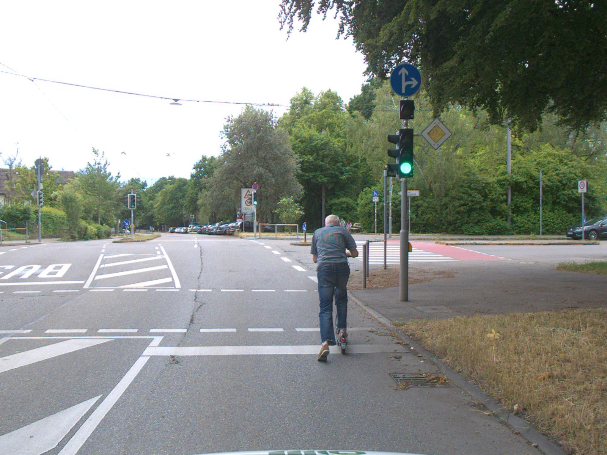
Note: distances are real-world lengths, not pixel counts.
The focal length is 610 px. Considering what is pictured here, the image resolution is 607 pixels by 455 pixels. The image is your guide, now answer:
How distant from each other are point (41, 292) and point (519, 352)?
10.2 metres

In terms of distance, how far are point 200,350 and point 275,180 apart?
49.6m

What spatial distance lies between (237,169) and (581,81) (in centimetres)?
3880

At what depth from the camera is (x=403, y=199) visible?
42.9 m

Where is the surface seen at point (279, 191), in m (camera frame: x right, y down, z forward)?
(-2.23, -3.11, 55.61)

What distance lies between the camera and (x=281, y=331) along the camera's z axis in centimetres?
861

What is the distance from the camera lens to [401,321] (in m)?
9.11

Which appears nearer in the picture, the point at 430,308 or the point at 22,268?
the point at 430,308

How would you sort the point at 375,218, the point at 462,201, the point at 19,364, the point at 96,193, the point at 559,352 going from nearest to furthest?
the point at 559,352 < the point at 19,364 < the point at 462,201 < the point at 375,218 < the point at 96,193

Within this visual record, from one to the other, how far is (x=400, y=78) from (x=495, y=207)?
33.9 m

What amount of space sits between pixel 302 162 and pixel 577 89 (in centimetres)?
4617

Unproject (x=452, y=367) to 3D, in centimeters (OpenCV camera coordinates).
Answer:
(154, 139, 642)

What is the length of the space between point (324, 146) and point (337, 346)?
5388cm

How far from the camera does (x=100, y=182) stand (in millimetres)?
60401

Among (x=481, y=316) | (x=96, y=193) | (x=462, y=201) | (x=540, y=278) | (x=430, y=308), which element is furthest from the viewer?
(x=96, y=193)

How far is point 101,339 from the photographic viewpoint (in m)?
7.90

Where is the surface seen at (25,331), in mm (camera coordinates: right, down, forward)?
(-3800, 1367, 8289)

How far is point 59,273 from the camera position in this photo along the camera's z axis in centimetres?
1666

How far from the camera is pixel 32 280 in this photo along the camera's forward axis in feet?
50.1

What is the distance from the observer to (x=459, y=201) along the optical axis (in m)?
41.8

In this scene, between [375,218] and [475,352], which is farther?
[375,218]

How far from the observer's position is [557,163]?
143 ft

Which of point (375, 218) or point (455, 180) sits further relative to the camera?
point (375, 218)
